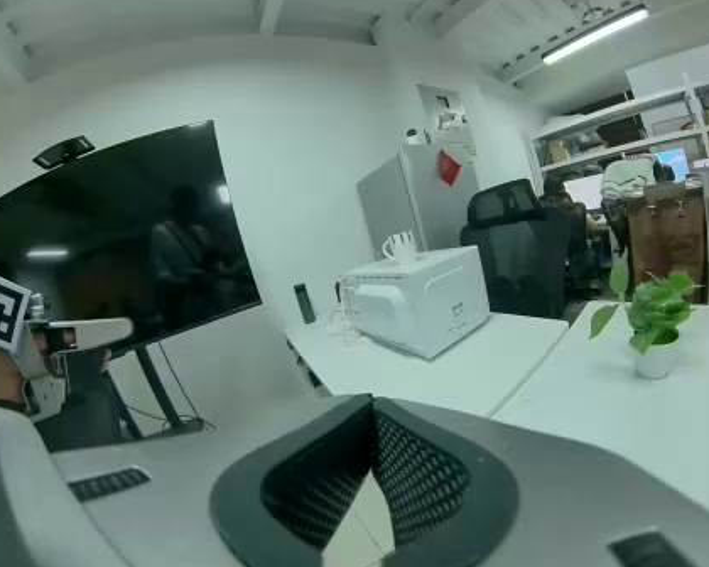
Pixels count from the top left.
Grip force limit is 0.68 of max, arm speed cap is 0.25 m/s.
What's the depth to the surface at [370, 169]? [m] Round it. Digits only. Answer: 1.6
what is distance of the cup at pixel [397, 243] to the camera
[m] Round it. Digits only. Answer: 0.7
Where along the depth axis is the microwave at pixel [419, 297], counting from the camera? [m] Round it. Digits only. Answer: 0.6
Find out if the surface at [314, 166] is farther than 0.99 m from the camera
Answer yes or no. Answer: yes
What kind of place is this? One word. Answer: Office
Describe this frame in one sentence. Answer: A gripper's view of a white-walled room with a large dark screen on a stand, a white microwave with a cup on top, a small potted plant on a white table, and office chairs and shelves behind.
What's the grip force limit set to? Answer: 0.68 of max
